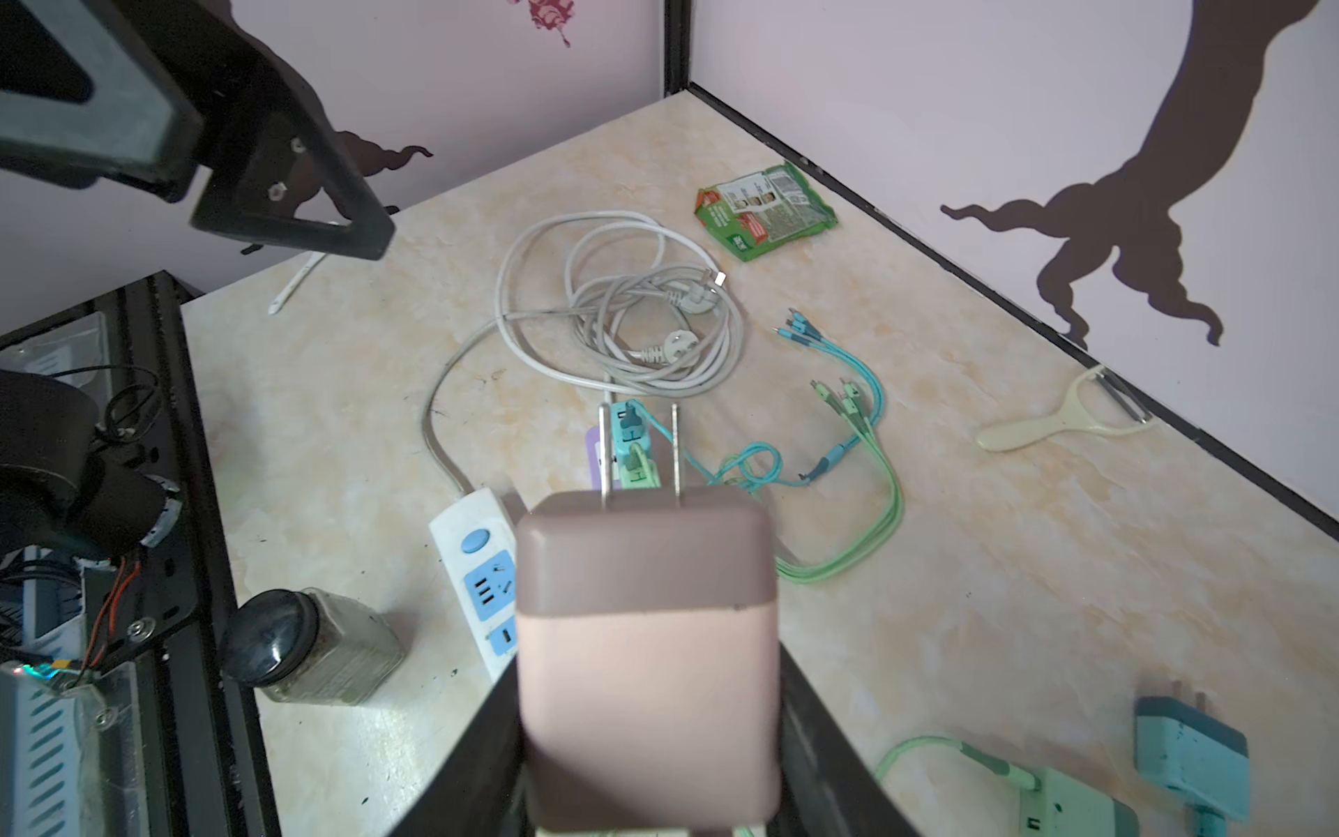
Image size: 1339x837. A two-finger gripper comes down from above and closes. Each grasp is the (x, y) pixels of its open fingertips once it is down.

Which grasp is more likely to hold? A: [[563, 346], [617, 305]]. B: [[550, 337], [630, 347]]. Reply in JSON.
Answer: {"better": "B", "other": "too_narrow"}

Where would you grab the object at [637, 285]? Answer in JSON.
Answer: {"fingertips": [[556, 332], [626, 318]]}

